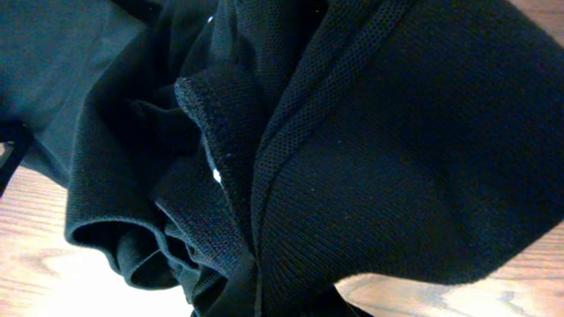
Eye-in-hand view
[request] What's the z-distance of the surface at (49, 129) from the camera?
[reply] Relative to the camera, the surface at (49, 129) sits at a depth of 0.216 m.
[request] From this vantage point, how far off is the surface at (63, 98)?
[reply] Looking through the camera, the surface at (63, 98) is about 0.211 m away.
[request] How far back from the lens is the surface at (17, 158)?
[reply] The scene depth at the surface at (17, 158) is 0.199 m.
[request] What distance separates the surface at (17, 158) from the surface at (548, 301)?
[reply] A string stretched from the surface at (17, 158) to the surface at (548, 301) would measure 0.500 m.
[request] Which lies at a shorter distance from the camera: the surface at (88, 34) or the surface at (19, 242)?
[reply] In the depth comparison of the surface at (88, 34) and the surface at (19, 242), the closer one is the surface at (88, 34).
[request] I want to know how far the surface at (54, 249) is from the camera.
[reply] The range from the camera to the surface at (54, 249) is 0.297 m.
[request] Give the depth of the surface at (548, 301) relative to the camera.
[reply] Along the camera's viewing axis, the surface at (548, 301) is 0.299 m out.
